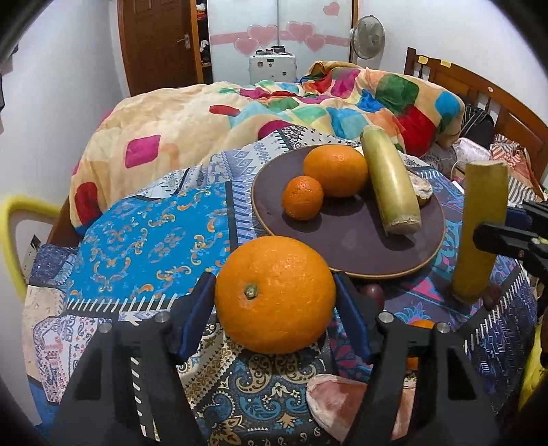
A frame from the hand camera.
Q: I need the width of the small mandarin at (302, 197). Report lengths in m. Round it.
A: roughly 0.03 m
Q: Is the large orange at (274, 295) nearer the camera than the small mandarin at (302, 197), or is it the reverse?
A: the large orange
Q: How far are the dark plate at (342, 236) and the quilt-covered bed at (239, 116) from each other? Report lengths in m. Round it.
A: roughly 0.37 m
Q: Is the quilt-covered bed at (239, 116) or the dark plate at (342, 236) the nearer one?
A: the dark plate
